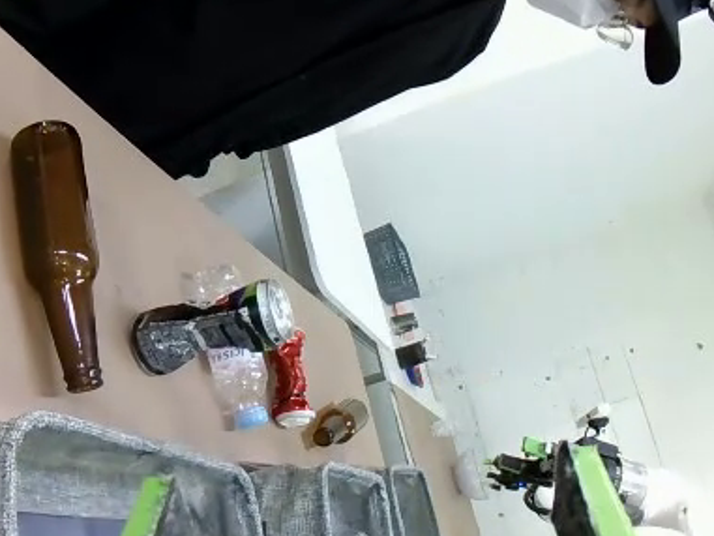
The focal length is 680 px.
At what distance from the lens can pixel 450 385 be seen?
3940mm

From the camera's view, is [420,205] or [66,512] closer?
[66,512]

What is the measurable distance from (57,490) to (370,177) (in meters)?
2.727

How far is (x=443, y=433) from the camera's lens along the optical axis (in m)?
2.745

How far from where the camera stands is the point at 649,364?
11.648 ft

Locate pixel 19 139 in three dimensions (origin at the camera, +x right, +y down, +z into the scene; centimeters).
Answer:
(-24.5, -9.5, 44.6)

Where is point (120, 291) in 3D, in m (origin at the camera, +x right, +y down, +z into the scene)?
(-0.204, 0.019, 0.563)

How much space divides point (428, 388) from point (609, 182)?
147.9cm

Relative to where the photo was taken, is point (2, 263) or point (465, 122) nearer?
point (2, 263)

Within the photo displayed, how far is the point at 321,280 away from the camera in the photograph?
1341 millimetres

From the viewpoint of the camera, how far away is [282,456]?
78.2 cm

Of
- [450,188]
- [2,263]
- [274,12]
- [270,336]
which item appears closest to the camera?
[2,263]

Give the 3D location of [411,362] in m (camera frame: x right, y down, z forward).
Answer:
(0.200, 0.346, 2.464)

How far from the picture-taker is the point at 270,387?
2.730ft

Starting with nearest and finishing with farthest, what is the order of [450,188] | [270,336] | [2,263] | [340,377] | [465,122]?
[2,263], [270,336], [340,377], [465,122], [450,188]

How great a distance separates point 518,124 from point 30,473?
106.55 inches

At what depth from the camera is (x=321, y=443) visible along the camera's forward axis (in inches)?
36.30

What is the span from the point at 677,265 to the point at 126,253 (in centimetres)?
367.2

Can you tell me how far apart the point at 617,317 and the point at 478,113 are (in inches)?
65.87

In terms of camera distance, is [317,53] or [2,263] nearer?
[2,263]

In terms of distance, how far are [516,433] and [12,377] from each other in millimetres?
3619

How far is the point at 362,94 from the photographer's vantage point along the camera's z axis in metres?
0.826

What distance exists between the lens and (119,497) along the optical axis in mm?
435
